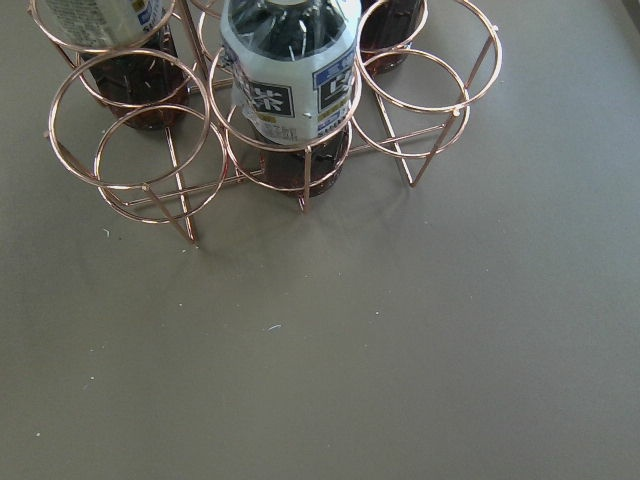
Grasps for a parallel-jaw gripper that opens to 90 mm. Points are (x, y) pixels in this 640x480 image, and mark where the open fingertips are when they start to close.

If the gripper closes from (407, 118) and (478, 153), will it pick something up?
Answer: Yes

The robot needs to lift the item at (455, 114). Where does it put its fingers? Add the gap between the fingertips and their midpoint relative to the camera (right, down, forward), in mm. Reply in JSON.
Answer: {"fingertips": [[424, 104], [457, 171]], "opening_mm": 50, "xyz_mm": [75, -66, 292]}

